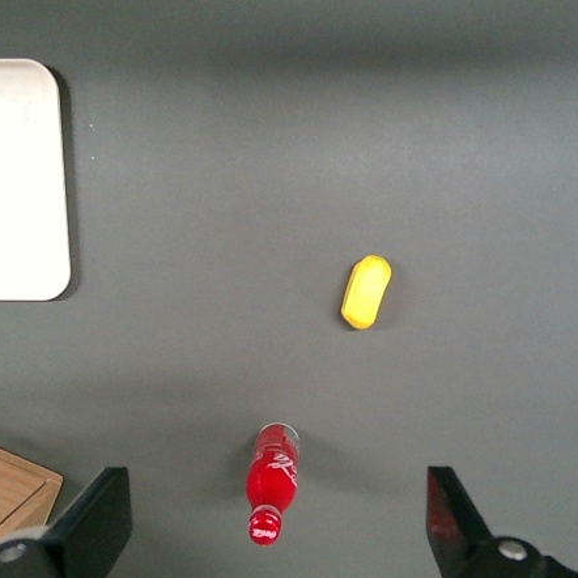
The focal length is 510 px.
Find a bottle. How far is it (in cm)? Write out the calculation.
Position in the image: (273, 472)
Endpoints: (247, 482), (296, 485)
Size in the image = √((296 - 247)² + (485 - 482)²) = 49 px
Physical size ≈ 4.9 cm
Depth = focal length × physical size / size in the image = 510 × 4.9 / 49 = 51.0 cm
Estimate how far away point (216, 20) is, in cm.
55.2
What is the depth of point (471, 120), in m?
0.573
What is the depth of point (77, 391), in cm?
61.0
